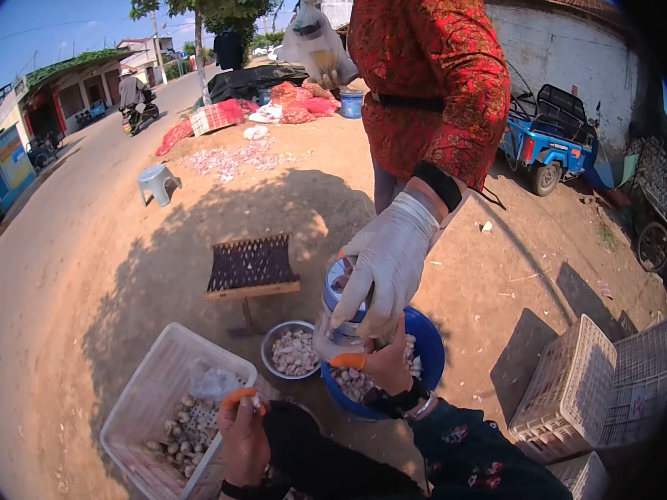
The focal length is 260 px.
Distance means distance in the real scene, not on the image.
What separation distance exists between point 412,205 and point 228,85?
3.922m

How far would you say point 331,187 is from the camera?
1.820 meters

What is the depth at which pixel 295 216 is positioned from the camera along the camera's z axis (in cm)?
155.5

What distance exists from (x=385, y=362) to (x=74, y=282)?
2.325m

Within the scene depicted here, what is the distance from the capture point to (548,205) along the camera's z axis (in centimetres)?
167.8

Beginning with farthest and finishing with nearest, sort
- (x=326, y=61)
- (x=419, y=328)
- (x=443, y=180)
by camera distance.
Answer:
1. (x=419, y=328)
2. (x=326, y=61)
3. (x=443, y=180)

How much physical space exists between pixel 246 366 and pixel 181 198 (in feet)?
5.738

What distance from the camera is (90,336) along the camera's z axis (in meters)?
0.961

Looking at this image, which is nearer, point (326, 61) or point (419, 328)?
point (326, 61)

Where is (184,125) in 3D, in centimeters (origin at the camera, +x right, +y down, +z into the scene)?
(-189.1, -163.6, 262.5)

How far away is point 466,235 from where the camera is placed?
1445 millimetres

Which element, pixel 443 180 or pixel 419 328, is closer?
pixel 443 180

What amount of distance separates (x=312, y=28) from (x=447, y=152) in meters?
0.499

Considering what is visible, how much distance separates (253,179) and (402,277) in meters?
1.883

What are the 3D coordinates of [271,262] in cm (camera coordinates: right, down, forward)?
(-22.1, 4.6, 89.1)

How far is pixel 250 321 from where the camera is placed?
0.977 metres

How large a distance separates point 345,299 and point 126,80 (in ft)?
19.330

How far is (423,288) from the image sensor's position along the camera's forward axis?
1203 mm

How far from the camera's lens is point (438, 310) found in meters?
1.087

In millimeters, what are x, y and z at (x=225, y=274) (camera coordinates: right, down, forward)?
(-380, 87, 851)

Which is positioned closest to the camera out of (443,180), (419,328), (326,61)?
(443,180)

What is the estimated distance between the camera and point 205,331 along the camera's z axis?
1004mm
